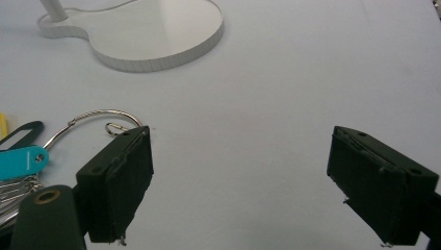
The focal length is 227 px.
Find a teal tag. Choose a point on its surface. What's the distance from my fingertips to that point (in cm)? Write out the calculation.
Where the fingertips would meet: pixel (238, 138), depth ≈ 11.2 cm
Teal tag: pixel (24, 156), depth ≈ 16.8 cm
Forward = object depth - fingertip depth = 16.8 - 11.2 = 5.6 cm
Right of the fingertips ≈ -15.5 cm
Down from the fingertips ≈ 1.7 cm
Straight-line distance = √(forward² + right² + down²) = √(5.6² + (-15.5)² + 1.7²) = 16.6 cm
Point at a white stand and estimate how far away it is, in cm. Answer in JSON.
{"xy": [141, 31], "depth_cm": 27.5}
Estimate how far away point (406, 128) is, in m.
0.182
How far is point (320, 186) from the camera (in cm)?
15.8
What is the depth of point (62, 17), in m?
0.305
